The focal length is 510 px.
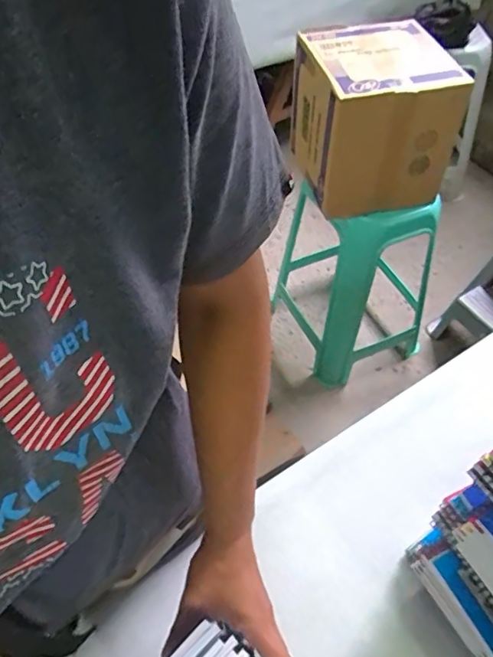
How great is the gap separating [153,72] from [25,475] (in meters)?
0.177

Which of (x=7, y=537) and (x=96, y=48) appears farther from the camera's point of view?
(x=7, y=537)

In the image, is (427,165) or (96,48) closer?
(96,48)

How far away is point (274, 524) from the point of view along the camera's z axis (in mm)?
565

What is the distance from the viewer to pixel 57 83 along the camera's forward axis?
0.179 m

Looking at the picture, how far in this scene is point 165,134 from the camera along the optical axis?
207mm

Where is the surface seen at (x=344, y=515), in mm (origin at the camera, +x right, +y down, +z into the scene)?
(110, 212, 582)

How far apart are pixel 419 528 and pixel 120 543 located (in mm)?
344

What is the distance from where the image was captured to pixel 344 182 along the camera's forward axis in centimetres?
121.6

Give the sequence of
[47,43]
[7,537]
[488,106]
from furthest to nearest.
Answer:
[488,106] > [7,537] > [47,43]

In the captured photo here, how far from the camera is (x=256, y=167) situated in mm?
299

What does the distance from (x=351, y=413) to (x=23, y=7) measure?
1519mm

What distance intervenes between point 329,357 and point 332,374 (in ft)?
0.175

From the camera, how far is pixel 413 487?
2.000ft

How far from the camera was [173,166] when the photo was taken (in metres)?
0.222

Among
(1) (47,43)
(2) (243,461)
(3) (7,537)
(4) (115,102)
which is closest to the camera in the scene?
(1) (47,43)

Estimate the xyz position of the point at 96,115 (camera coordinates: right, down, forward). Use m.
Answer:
(-0.056, -0.080, 0.192)

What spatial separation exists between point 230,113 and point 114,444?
178 millimetres

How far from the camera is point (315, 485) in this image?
608mm

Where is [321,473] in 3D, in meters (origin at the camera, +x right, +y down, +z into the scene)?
(0.091, 0.175, 0.621)

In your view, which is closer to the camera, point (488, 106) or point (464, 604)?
point (464, 604)

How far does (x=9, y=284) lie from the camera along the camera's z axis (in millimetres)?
188
